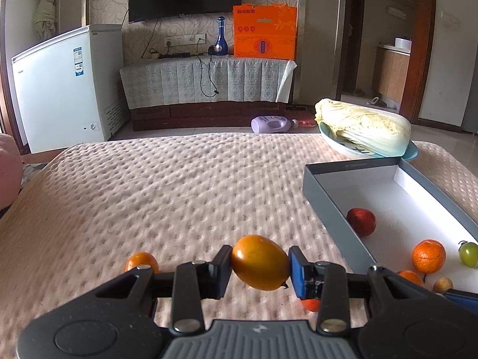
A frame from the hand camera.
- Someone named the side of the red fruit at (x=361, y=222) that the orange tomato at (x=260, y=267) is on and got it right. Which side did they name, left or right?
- left
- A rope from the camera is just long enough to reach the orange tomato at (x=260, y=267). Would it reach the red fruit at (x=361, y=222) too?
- no
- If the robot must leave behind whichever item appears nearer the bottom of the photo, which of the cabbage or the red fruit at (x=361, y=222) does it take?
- the cabbage
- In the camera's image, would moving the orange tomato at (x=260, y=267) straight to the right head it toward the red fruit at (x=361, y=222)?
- yes
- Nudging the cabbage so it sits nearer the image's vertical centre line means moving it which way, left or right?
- left
